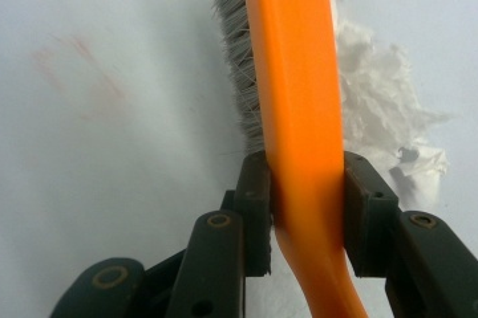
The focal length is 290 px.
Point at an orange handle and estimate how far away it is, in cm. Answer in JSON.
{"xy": [292, 36], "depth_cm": 8.0}
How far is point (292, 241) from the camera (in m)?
0.091
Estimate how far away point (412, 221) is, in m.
0.070
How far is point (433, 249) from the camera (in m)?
0.060
